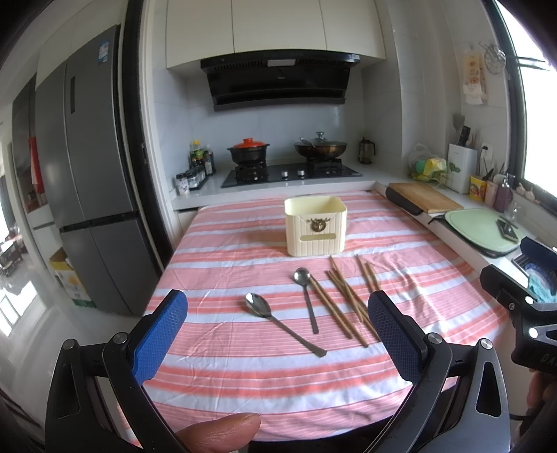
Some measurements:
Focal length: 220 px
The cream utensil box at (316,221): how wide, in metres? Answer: That'd be about 0.155m.
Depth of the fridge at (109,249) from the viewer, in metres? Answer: Depth: 0.975m.
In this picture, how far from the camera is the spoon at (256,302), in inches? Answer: Maybe 16.5in.
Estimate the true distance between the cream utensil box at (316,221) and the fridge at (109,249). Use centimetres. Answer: Roughly 117.5cm.
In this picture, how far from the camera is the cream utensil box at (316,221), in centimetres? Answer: 52.5cm.
